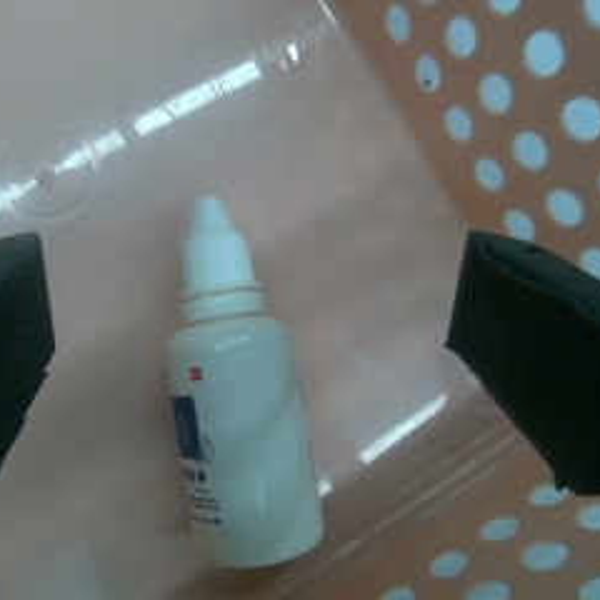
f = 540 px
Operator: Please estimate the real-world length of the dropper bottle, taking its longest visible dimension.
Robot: approximately 84 mm
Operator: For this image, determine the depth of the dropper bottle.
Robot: approximately 119 mm
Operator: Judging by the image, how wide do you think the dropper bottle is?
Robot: approximately 29 mm
